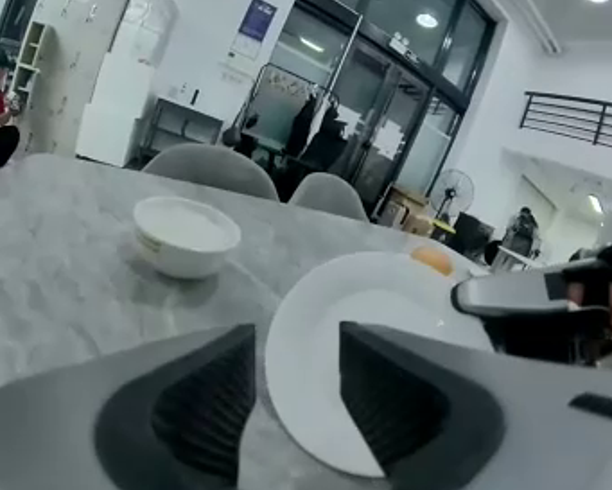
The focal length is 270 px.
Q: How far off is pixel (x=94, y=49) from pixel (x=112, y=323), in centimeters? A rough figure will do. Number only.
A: 289
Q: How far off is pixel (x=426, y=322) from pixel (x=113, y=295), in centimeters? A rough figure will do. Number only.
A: 24
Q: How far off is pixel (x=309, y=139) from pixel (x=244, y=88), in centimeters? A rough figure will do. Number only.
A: 94
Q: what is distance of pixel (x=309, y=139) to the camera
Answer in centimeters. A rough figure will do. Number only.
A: 298
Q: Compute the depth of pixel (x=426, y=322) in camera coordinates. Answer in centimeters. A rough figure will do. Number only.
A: 20
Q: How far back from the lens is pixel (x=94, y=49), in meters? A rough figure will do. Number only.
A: 1.63
